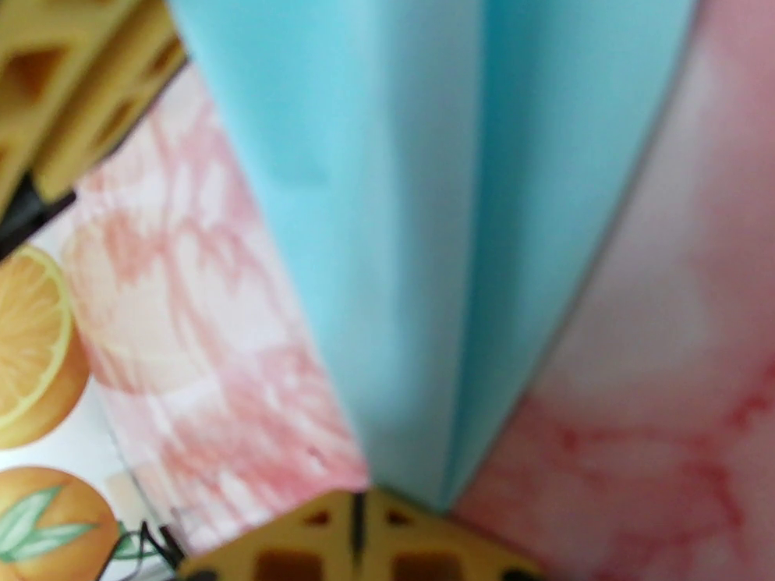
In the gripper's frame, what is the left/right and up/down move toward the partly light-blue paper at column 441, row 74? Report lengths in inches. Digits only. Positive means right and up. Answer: (0.2, 3.1)
